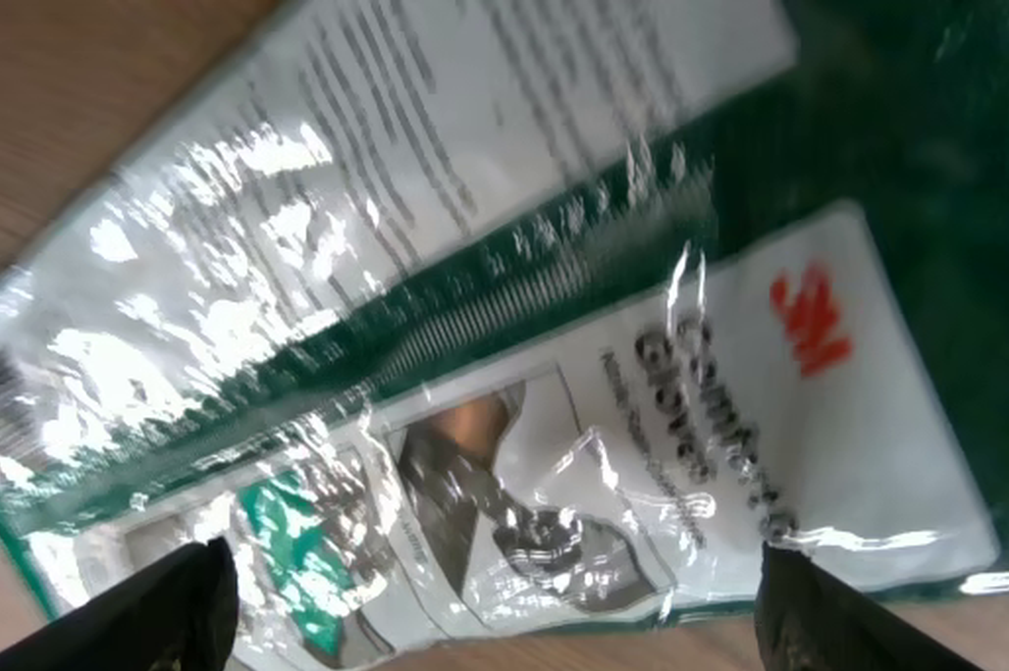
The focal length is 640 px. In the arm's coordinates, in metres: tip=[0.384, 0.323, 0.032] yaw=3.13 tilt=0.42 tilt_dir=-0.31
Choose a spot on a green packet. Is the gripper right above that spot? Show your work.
Green packet: at (472, 371)
Where the gripper would land: (555, 473)
Offset right in the picture ~ -0.018 m
Offset up in the picture ~ 0.020 m
Picture right, in the arm's axes = (cos(yaw), sin(yaw)) = (cos(3.13), sin(3.13)) = (-1.000, 0.012)
Picture up, in the arm's axes = (-sin(yaw), cos(yaw)) = (-0.012, -1.000)
Move = offset right * picture right + offset up * picture up = -0.018 * (-1.000, 0.012) + 0.020 * (-0.012, -1.000) = (0.018, -0.020) m
Goal = tip + move = (0.384, 0.323) + (0.018, -0.020) = (0.402, 0.303) m
Distance to move = sqrt(0.018**2 + (-0.020)**2) = 0.027 m
Lined up (within 0.02 m)? 0.027 >= 0.02, so no
